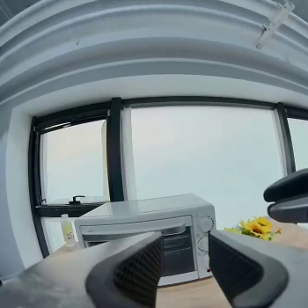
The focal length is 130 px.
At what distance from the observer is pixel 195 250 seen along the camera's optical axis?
331 millimetres

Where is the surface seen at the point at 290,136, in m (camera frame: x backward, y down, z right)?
(-0.955, -0.216, 1.434)

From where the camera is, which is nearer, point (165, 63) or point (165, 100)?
point (165, 63)

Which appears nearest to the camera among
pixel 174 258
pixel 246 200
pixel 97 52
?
pixel 174 258

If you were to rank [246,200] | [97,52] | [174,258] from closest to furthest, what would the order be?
[174,258], [97,52], [246,200]

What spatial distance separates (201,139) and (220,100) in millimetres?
422

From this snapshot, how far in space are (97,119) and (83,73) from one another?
0.394 meters

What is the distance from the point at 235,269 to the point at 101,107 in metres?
1.337

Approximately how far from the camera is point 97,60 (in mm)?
922

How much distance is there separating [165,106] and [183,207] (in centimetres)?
100.8

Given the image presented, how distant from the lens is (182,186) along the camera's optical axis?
1073 millimetres

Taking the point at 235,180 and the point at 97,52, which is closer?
the point at 97,52

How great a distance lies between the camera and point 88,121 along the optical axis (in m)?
1.182

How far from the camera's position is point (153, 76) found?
87.2cm

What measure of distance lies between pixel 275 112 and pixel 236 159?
2.599 feet

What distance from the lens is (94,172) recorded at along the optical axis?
1.187m

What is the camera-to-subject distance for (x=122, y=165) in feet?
3.574

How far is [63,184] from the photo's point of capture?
1197mm

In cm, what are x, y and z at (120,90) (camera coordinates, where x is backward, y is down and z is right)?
(-104.4, -50.5, -28.4)

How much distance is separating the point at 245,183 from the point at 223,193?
257 millimetres

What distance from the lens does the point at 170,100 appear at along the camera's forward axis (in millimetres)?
1136

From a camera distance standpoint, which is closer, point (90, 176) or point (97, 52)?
point (97, 52)

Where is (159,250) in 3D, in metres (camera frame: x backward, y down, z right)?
(-0.093, 0.078, 0.002)
